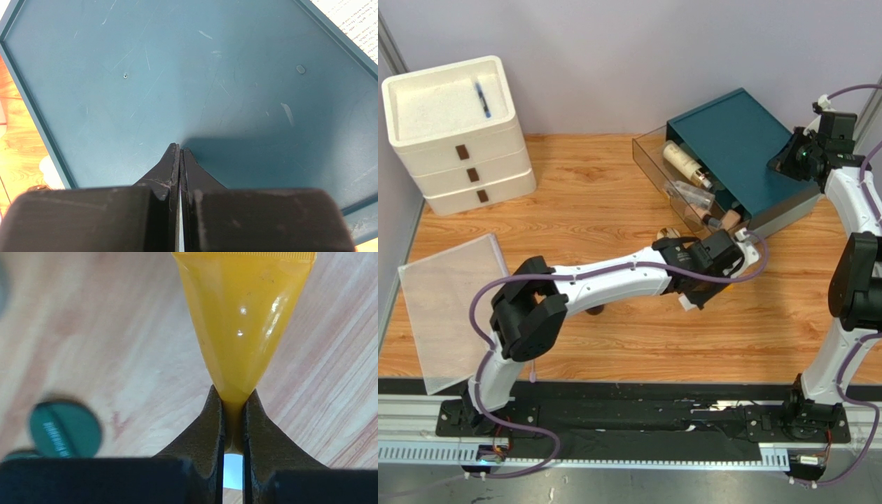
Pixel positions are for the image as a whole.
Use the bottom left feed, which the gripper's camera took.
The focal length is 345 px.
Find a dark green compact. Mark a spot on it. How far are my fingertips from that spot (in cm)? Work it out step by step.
Where the fingertips would meet: at (236, 395), depth ≈ 14.9 cm
Dark green compact: at (64, 429), depth ≈ 22.9 cm
Ahead = object depth - fingertip depth = 22.9 - 14.9 = 8.0 cm
Right of the fingertips ≈ -11.6 cm
Down from the fingertips ≈ 3.3 cm
Distance = sqrt(ahead^2 + right^2 + down^2) = sqrt(8.0^2 + (-11.6)^2 + 3.3^2) = 14.5 cm
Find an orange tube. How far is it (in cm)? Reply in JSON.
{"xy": [242, 312], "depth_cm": 10.7}
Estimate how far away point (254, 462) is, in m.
0.073
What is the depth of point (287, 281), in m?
0.106
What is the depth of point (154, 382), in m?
0.221
